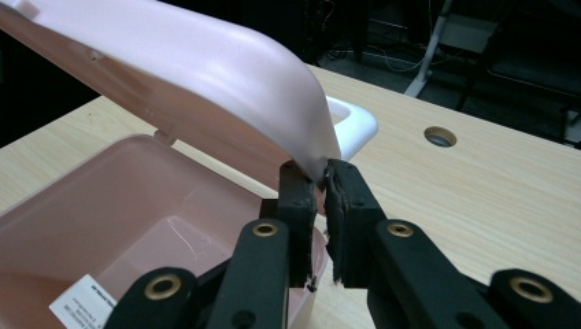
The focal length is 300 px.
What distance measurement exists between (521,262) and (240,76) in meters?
0.389

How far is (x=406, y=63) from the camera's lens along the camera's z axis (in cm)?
189.2

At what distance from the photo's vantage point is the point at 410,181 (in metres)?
0.407

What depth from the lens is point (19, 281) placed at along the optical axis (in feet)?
0.770

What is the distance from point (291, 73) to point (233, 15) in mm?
1744

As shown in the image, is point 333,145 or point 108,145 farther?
point 108,145

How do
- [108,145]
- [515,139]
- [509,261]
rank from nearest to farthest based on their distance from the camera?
1. [108,145]
2. [509,261]
3. [515,139]

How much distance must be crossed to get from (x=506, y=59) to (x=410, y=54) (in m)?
0.956

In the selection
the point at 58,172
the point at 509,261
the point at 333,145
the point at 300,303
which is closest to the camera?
the point at 333,145

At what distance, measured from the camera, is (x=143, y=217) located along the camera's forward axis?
0.332 metres

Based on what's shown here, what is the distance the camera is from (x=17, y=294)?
0.227m

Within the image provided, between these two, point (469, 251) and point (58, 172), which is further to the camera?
point (58, 172)

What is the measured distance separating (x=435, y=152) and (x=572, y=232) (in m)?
0.180

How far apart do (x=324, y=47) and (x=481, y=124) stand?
62.30 inches

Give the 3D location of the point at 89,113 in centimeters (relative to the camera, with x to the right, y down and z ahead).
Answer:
(-34.0, -8.7, 50.3)

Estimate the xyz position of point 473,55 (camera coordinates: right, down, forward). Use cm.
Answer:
(111.4, -65.9, 179.5)

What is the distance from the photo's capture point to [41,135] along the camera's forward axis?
464 millimetres

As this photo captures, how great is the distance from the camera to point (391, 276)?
60 mm

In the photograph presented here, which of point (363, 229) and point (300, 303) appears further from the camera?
point (300, 303)

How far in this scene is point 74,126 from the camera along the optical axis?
0.478 m

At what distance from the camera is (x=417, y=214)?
0.370 metres

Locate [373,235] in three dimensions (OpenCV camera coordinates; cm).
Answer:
(2.0, 1.7, 7.1)

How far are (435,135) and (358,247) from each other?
0.478 meters
